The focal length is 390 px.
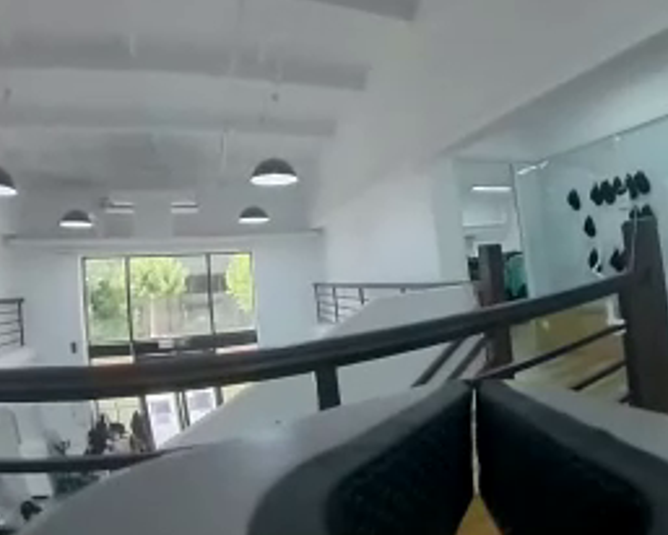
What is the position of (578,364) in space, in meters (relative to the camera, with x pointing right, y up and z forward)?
(2.240, -1.032, 3.267)

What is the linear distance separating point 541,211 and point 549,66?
2696 mm

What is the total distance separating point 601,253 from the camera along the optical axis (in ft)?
11.527

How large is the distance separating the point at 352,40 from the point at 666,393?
4.272 metres

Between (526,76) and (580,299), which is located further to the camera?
(526,76)

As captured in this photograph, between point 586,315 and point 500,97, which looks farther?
point 586,315

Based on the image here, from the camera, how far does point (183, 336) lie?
7073 millimetres

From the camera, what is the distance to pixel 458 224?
386.9cm

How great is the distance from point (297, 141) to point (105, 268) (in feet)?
12.929

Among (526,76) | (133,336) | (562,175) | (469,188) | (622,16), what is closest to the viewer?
(622,16)

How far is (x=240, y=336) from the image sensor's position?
23.889 feet

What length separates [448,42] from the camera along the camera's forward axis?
9.273 ft

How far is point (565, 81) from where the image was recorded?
1773mm

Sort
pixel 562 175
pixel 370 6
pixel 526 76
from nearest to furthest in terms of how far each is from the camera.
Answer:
pixel 526 76 < pixel 370 6 < pixel 562 175

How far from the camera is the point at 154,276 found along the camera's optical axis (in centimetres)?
680.9

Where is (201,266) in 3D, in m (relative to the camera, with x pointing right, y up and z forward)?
(-2.249, -0.010, 6.966)

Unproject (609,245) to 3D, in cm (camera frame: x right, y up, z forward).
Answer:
(281.8, 14.0, 340.4)

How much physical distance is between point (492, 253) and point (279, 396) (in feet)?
5.688

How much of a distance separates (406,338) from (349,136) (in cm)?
452.9

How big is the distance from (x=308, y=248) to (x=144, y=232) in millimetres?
2652

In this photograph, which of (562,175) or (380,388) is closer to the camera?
(380,388)

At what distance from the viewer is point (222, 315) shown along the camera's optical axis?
23.501ft

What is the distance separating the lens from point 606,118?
111.44 inches
